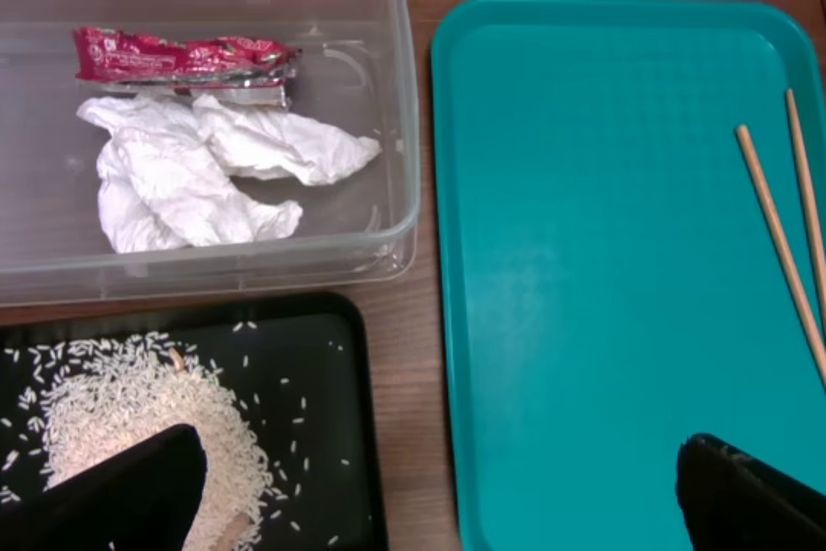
What is the longest dimension of the white tissue seen at <269, 144>? Round it. 10 centimeters.
Estimate the true distance between the black tray seen at <305, 346> and the white tissue seen at <269, 144>. Round it. 13 centimeters.
What's the distance from my viewpoint to the black tray seen at <305, 346>? Round it. 32 centimeters.
